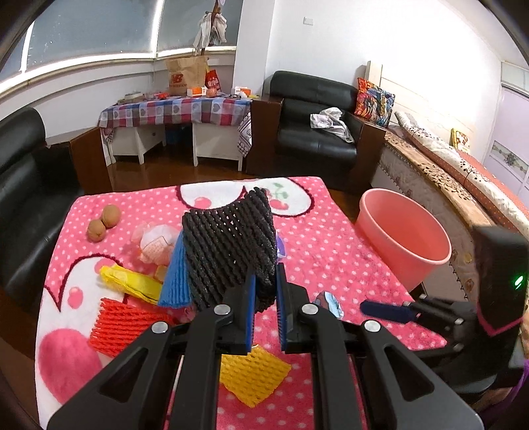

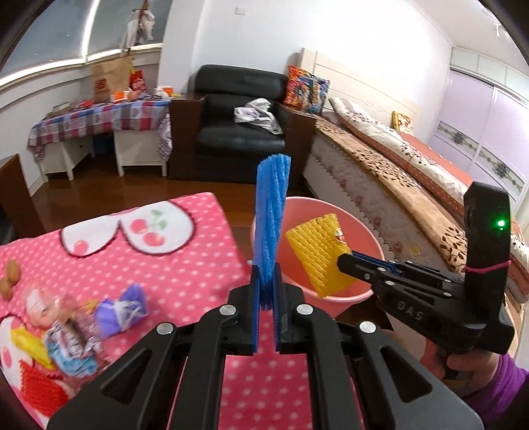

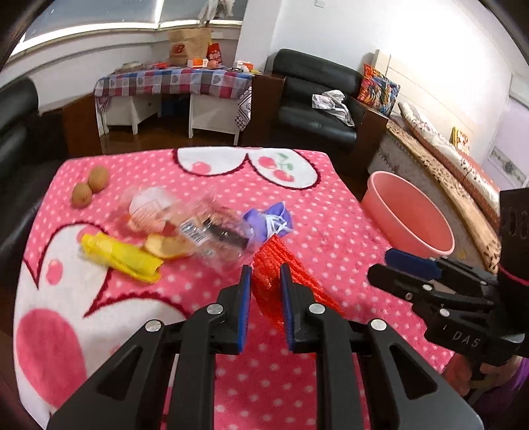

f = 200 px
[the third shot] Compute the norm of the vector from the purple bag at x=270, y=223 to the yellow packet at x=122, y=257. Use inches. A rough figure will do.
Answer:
6 inches
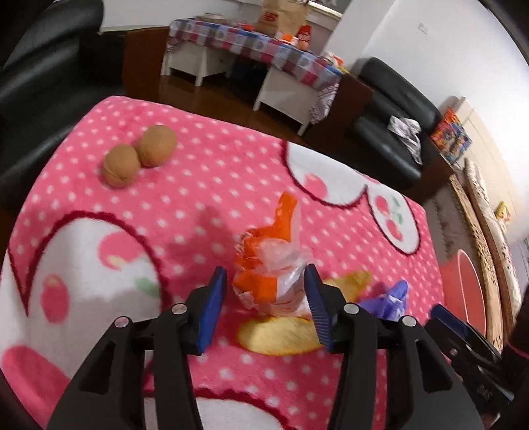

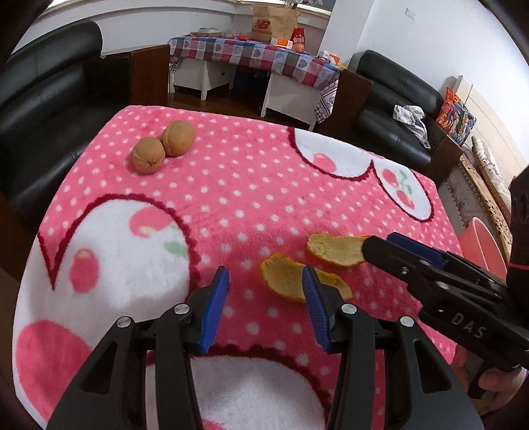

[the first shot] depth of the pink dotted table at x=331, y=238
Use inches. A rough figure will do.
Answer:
12 inches
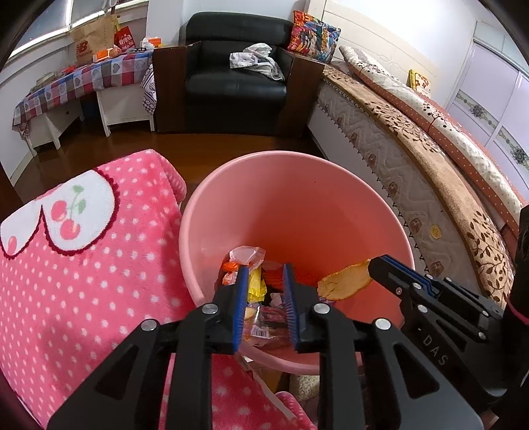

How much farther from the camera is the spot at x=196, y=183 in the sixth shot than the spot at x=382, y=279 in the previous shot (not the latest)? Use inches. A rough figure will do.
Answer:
28 inches
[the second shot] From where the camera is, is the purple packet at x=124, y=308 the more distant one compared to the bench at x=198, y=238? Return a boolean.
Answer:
False
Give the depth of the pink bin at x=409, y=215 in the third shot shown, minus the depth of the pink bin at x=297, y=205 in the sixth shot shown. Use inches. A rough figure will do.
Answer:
5 inches
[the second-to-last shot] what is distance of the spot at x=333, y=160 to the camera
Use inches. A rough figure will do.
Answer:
9 inches
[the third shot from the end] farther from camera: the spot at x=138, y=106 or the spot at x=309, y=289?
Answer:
The spot at x=138, y=106
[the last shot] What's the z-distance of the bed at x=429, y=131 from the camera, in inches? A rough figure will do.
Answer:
23 inches
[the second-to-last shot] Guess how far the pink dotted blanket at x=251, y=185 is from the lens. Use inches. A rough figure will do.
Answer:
7 inches
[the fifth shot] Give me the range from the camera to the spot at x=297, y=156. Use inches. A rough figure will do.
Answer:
9 inches
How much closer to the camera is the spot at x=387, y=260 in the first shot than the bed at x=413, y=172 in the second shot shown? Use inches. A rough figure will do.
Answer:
20 inches
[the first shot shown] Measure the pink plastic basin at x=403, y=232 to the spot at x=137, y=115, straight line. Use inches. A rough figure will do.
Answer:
67 inches
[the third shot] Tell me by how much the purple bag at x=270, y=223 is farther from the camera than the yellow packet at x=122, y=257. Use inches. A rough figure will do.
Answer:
3 inches
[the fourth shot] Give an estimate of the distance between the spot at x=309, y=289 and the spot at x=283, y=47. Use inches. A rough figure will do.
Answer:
50 inches
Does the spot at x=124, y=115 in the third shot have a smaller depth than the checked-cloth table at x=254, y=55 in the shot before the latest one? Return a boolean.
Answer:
False
